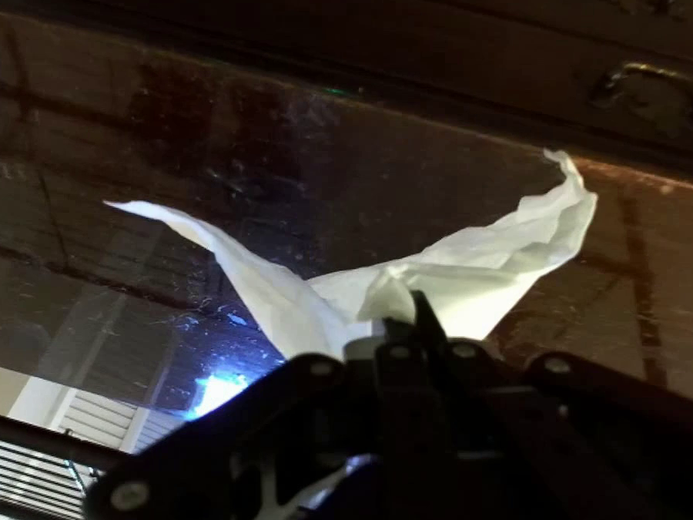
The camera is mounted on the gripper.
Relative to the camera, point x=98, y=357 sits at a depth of 59.2 cm.
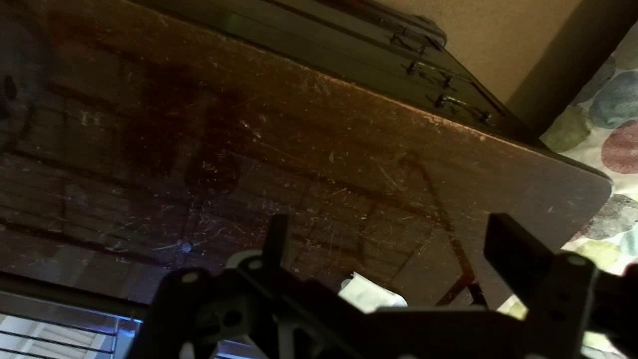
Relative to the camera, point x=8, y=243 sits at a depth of 46.5 cm.
